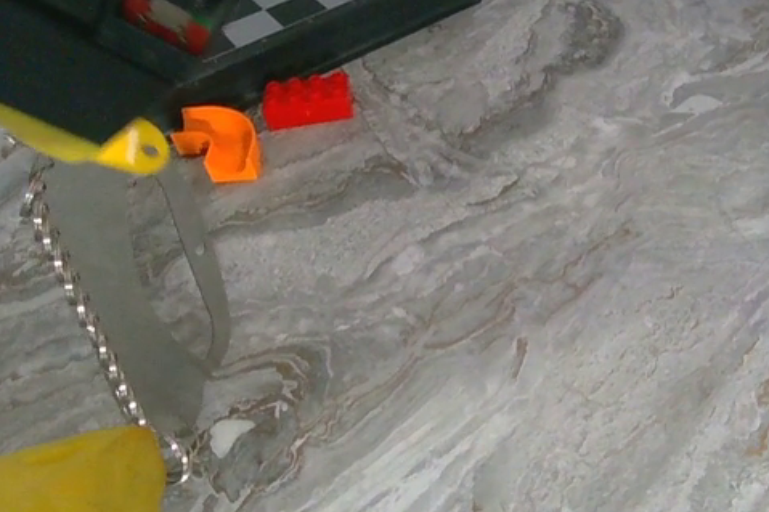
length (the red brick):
7 centimeters
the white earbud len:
white earbud not visible
